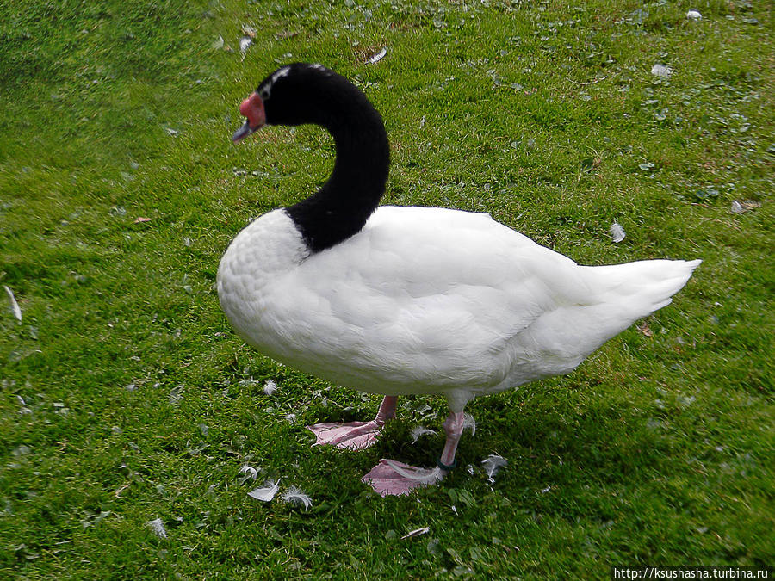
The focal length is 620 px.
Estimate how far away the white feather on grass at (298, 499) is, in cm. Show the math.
Opposite edges: (282, 494), (312, 505)
Real size ≈ 17.4 cm
Size in the image = √((312 - 282)² + (505 - 494)²) = 32 px
Depth = focal length × real size / size in the image = 620 × 17.4 / 32 = 337.1 cm
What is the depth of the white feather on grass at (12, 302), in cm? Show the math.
Opposite edges: (6, 286), (20, 322)
Real size ≈ 27.2 cm
Size in the image = √((20 - 6)² + (322 - 286)²) = 39 px
Depth = focal length × real size / size in the image = 620 × 27.2 / 39 = 432.4 cm
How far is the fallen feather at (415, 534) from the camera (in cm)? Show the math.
Opposite edges: (401, 537), (429, 529)
Real size ≈ 15.2 cm
Size in the image = √((429 - 401)² + (537 - 529)²) = 29 px
Depth = focal length × real size / size in the image = 620 × 15.2 / 29 = 325.0 cm
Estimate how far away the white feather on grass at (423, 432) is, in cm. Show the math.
Opposite edges: (412, 441), (436, 432)
Real size ≈ 15.5 cm
Size in the image = √((436 - 412)² + (441 - 432)²) = 26 px
Depth = focal length × real size / size in the image = 620 × 15.5 / 26 = 369.6 cm
